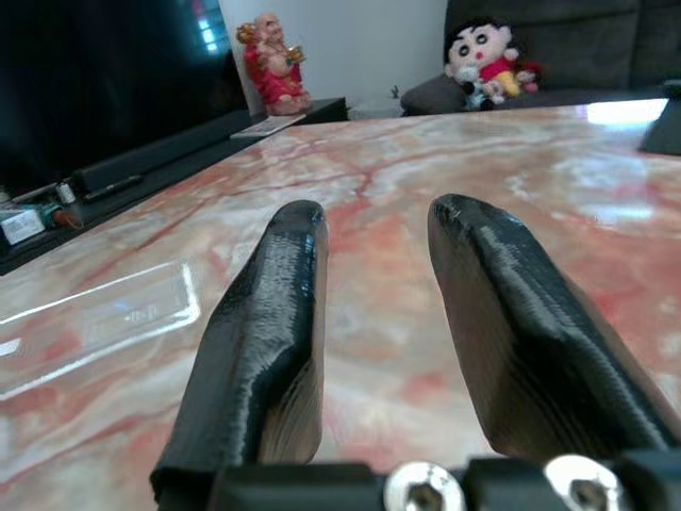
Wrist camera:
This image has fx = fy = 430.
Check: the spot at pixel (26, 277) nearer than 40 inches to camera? Yes.
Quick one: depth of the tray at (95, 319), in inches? Roughly 14.7 inches.
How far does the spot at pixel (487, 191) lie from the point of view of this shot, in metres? Roughly 0.448 metres.
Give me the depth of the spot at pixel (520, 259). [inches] Roughly 2.6 inches.
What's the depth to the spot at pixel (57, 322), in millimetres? Roughly 382 millimetres.
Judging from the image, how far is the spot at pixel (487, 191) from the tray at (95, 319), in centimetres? Roughly 39.2 centimetres.
